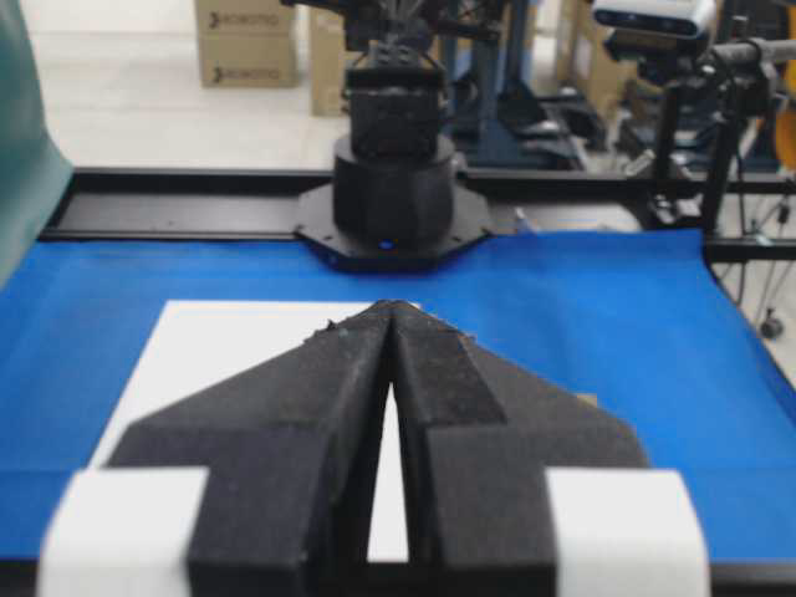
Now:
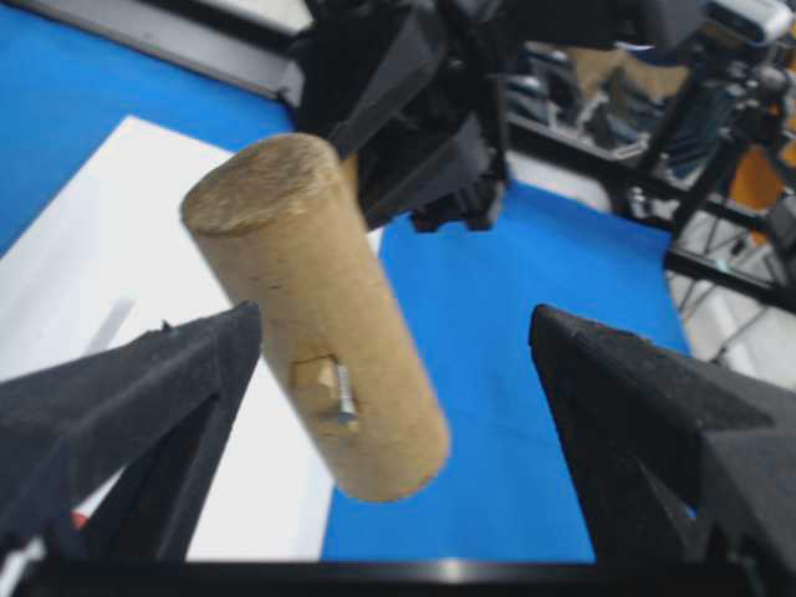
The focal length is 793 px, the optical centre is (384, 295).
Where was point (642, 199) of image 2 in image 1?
[666, 204]
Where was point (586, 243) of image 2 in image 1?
[623, 265]
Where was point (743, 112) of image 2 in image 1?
[727, 92]
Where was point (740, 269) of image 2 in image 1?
[784, 236]
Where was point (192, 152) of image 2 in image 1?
[229, 314]
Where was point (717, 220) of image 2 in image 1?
[741, 198]
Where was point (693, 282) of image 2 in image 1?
[742, 266]
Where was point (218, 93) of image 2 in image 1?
[241, 252]
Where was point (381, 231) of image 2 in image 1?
hidden
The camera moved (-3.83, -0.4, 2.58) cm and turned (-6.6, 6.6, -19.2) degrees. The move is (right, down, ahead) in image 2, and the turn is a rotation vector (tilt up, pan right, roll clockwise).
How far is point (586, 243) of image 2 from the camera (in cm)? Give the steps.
In image 1: (623, 265)
Lens distortion: small
Corrected for the turn = (623, 265) rotated by (6.6, -6.6, 19.2) degrees = (540, 240)
Parallax in x = 540 − 586 = -46 px
Pixels from centre = 540 − 384 = 156 px
Depth = (focal length × move right − pixels from centre × move ahead) ÷ parallax = (793 × (-3.83) − 156 × 2.58) ÷ (-46) = (-3037.19 − 402.48) ÷ (-46) = -3439.67 ÷ (-46) = 74.8 cm
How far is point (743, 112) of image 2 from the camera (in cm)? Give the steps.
In image 1: (727, 92)
Lens distortion: small
Corrected for the turn = (727, 92) rotated by (6.6, -6.6, 19.2) degrees = (693, 114)
Parallax in x = 693 − 743 = -50 px
Pixels from centre = 693 − 384 = 309 px
Depth = (focal length × move right − pixels from centre × move ahead) ÷ parallax = (793 × (-3.83) − 309 × 2.58) ÷ (-50) = (-3037.19 − 797.22) ÷ (-50) = -3834.41 ÷ (-50) = 76.7 cm
